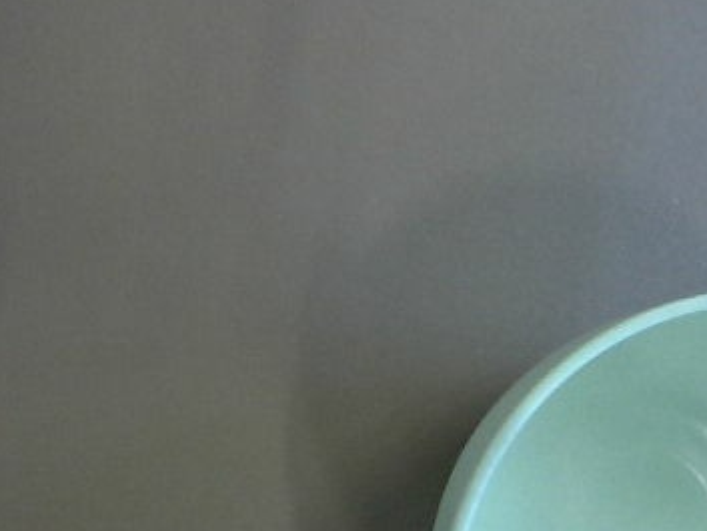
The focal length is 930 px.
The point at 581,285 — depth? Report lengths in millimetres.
249 mm

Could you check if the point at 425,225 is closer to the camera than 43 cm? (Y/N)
Y

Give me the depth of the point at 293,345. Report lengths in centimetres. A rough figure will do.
23 cm

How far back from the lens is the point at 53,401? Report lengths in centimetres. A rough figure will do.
22 cm

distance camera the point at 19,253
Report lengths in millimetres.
220 mm

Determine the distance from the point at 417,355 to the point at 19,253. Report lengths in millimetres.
102 mm

